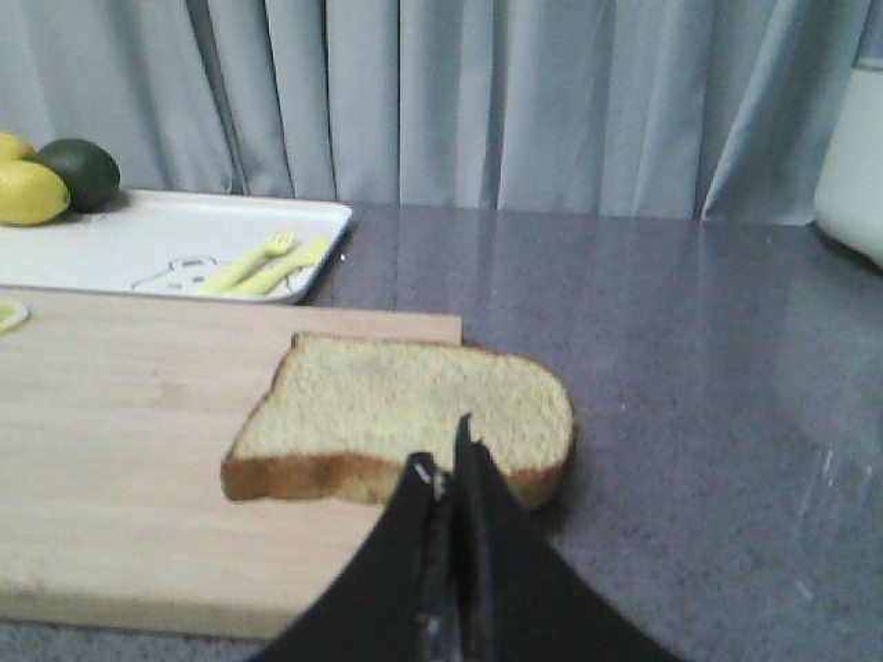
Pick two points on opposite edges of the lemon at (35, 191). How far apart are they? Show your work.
True span: about 5.3 cm
Opposite edges: (35, 163), (35, 224)
Span in the image = 224 - 163 = 61 px
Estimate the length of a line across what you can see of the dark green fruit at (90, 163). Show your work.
True span: about 5.0 cm
Opposite edges: (65, 183), (106, 152)
Span in the image = sqrt((106 - 65)^2 + (183 - 152)^2) = 51 px
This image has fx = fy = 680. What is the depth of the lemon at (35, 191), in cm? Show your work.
Distance = focal length * true span / span in the image = 680 * 5.3 / 61 = 59.1 cm
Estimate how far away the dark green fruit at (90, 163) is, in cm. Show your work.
Distance = focal length * true span / span in the image = 680 * 5.0 / 51 = 66.7 cm
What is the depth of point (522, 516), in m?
0.089
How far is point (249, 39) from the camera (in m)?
0.715
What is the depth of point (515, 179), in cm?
75.8
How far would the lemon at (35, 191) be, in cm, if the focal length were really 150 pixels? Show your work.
Distance = focal length * true span / span in the image = 150 * 5.3 / 61 = 13.0 cm
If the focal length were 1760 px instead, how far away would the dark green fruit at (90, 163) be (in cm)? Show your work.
Distance = focal length * true span / span in the image = 1760 * 5.0 / 51 = 172.5 cm
